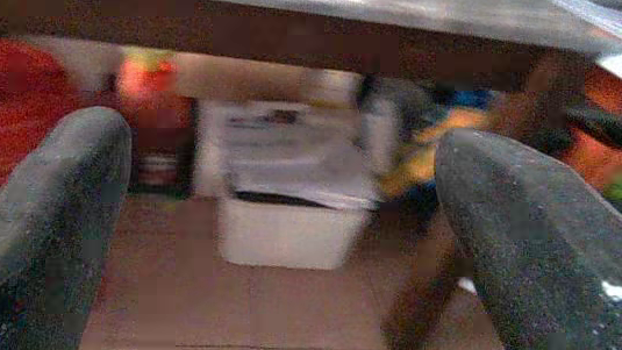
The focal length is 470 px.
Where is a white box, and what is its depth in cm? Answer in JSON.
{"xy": [291, 221], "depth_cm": 97.0}
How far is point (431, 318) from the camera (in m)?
0.852
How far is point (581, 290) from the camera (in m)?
0.061
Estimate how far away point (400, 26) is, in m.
0.514
